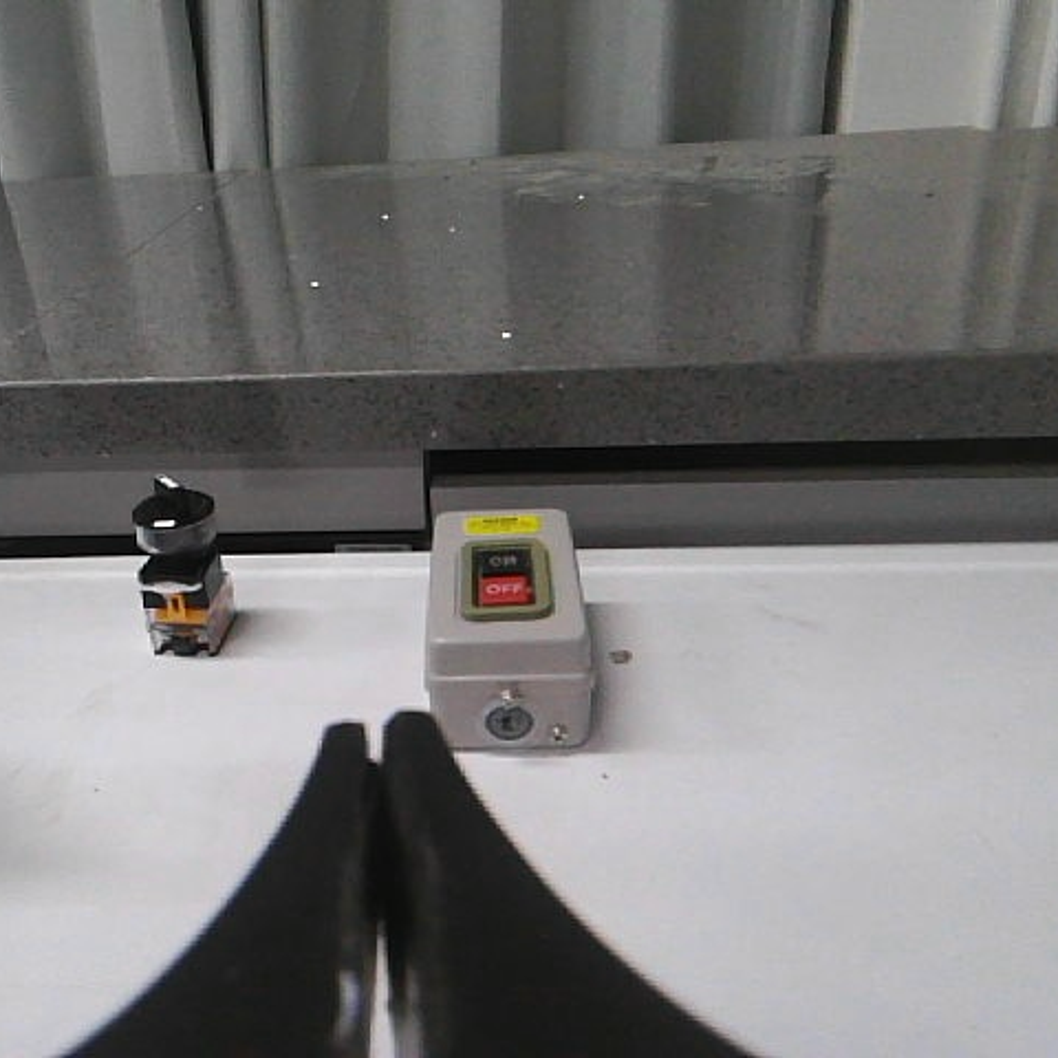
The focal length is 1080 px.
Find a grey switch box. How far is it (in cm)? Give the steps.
Location: (505, 622)
Edges: (426, 629), (587, 629)
Span in the image = 587 - 426 = 161 px
True span ~ 5.6 cm
Depth = focal length * true span / span in the image = 1080 * 5.6 / 161 = 37.6 cm
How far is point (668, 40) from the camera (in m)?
1.002
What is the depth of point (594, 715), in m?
0.411
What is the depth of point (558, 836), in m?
0.356
